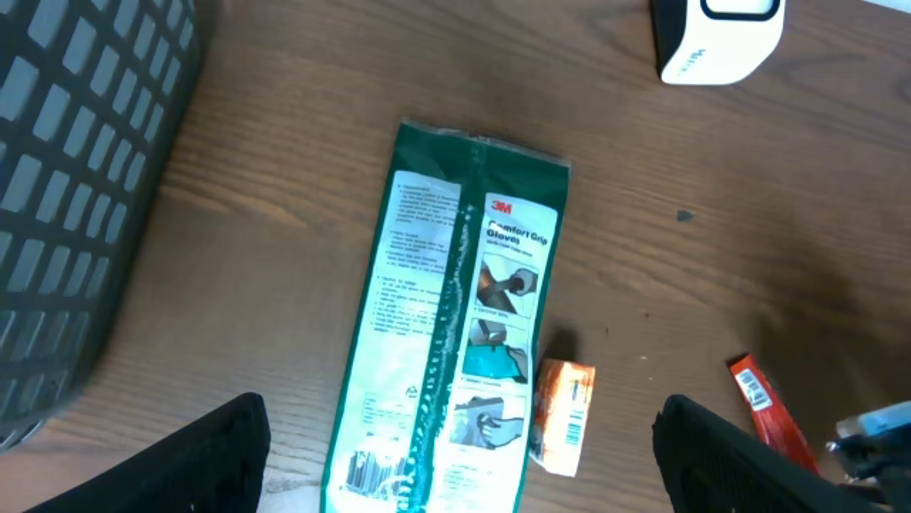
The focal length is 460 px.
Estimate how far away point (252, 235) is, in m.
0.36
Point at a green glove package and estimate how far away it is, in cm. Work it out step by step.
Location: (429, 446)
Edges: (359, 315), (535, 348)
Size in pixels = √((535 − 359)² + (348 − 315)²) = 179 px
Physical size ≈ 12.9 cm
Depth = focal length × physical size ÷ size in pixels = 460 × 12.9 ÷ 179 = 33.2 cm
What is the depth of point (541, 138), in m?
0.41
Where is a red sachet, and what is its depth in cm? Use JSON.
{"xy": [776, 426], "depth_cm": 37.8}
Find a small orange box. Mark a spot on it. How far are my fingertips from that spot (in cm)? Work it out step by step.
Where the fingertips would meet: at (454, 420), depth ≈ 9.5 cm
Small orange box: at (564, 389), depth ≈ 32.1 cm
Ahead = object depth − fingertip depth = 32.1 − 9.5 = 22.6 cm
Right of the fingertips ≈ 7.4 cm
Down from the fingertips ≈ 5.8 cm
Total distance = √(ahead² + right² + down²) = √(22.6² + 7.4² + 5.8²) = 24.5 cm
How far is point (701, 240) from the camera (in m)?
0.41
